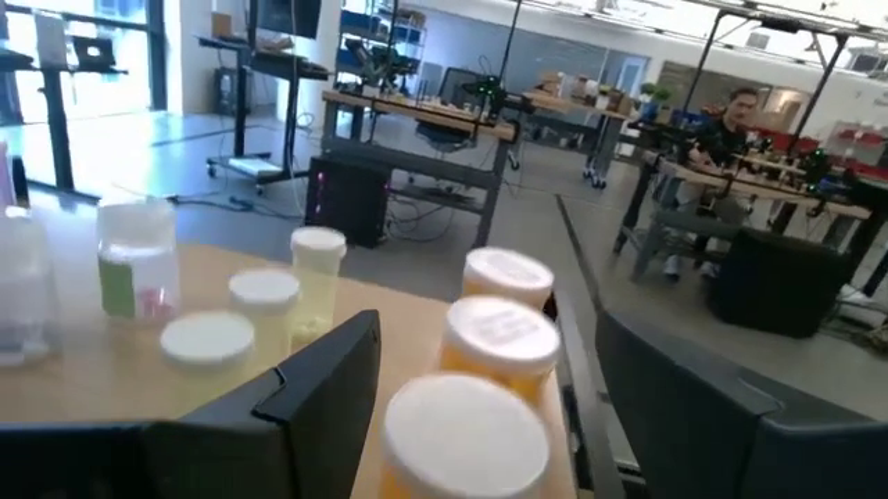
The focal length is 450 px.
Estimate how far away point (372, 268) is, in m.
2.48
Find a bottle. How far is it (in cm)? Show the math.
Position in the image: (136, 221)
Edge pixels: (135, 198), (141, 319)
Span in the image = √((141 - 135)² + (319 - 198)²) = 121 px
Actual span ≈ 6.2 cm
Depth = focal length · actual span / span in the image = 450 · 6.2 / 121 = 23.1 cm
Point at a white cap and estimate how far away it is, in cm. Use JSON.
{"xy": [464, 434], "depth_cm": 12.0}
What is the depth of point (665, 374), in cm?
7.8
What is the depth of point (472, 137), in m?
2.90
